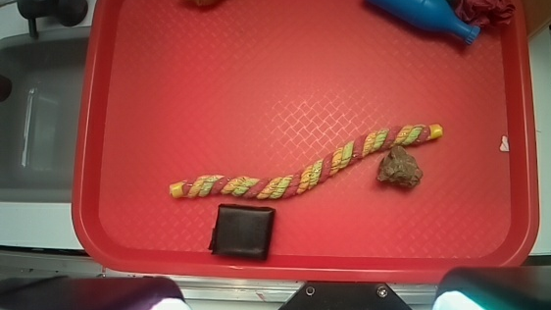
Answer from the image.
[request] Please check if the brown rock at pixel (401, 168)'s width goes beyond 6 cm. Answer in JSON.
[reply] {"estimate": false}
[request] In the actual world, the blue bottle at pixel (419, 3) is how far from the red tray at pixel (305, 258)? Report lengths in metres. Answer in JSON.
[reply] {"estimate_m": 0.248}
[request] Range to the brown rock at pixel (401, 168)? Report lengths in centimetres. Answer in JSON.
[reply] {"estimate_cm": 27.3}
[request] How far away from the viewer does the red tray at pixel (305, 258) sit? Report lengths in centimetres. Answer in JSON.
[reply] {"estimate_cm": 28.5}
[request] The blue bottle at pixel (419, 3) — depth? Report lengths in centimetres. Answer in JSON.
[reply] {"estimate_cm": 27.8}
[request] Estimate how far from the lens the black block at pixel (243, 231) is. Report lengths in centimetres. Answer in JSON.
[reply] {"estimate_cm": 27.2}
